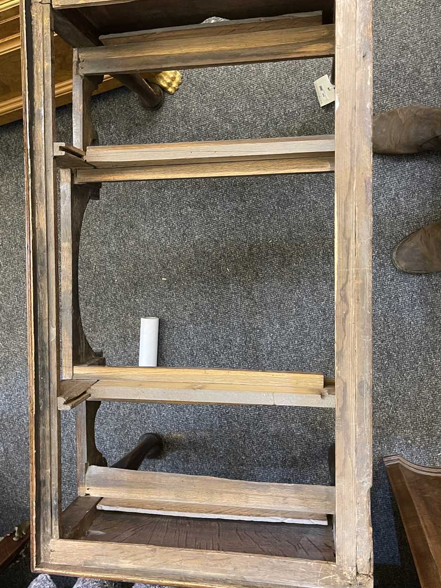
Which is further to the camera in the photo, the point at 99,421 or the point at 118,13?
the point at 99,421

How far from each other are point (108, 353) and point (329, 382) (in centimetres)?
83

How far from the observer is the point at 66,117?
146 centimetres

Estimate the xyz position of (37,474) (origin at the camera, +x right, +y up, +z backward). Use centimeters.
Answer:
(-32, -31, -79)

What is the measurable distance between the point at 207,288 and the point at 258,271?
0.17 meters

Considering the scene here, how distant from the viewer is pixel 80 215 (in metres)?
0.94

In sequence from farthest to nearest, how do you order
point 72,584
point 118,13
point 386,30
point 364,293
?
point 72,584 > point 386,30 > point 118,13 > point 364,293

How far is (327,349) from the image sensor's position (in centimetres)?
137

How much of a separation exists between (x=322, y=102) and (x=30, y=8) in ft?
2.85

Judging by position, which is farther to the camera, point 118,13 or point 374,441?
point 374,441

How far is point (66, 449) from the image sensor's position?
4.87 feet

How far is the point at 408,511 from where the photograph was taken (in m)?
1.07

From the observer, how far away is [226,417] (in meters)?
1.42

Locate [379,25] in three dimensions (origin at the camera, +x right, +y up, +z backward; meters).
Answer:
(0.46, 0.78, -1.27)

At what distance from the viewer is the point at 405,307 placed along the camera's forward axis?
132 centimetres

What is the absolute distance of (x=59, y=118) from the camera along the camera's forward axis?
4.78ft

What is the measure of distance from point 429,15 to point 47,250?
4.12 feet

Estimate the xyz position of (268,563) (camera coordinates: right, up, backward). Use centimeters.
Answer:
(8, -43, -73)

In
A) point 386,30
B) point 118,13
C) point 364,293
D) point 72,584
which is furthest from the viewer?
point 72,584

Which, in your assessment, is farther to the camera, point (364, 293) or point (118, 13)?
point (118, 13)

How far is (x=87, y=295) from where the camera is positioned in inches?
57.8

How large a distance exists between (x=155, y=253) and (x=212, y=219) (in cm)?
22

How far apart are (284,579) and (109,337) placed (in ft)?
3.04
